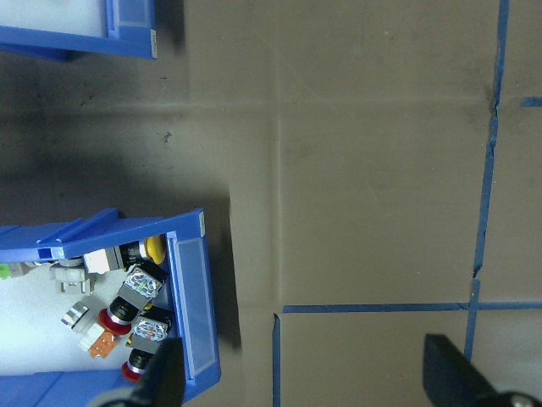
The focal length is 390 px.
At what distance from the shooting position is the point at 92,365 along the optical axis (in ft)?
1.59

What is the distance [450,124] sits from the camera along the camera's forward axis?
0.42 metres

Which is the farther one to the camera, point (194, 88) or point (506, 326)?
point (506, 326)

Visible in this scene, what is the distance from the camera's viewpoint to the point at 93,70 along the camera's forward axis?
1.356ft

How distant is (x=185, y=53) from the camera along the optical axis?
409mm

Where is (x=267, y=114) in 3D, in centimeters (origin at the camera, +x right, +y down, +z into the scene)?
(-0.8, -9.5, 42.3)

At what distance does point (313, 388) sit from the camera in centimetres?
50.2

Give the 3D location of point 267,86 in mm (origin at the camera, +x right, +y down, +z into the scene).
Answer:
(-8, -123, 417)

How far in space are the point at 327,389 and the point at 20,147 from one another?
465 mm

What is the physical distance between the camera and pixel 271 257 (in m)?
0.46

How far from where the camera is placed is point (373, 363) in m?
0.49

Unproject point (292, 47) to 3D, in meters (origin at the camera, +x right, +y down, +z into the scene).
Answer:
(0.019, -0.162, 0.407)

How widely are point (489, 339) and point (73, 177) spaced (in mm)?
534

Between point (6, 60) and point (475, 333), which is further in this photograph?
point (475, 333)

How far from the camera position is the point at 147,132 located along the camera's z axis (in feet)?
1.40

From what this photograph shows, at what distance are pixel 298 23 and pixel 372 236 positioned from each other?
9.70 inches

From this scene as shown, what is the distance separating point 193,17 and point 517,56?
339 mm

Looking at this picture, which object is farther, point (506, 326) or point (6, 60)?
point (506, 326)

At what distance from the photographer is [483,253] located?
0.46 metres

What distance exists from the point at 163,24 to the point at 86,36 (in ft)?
0.33

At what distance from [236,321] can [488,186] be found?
0.33m
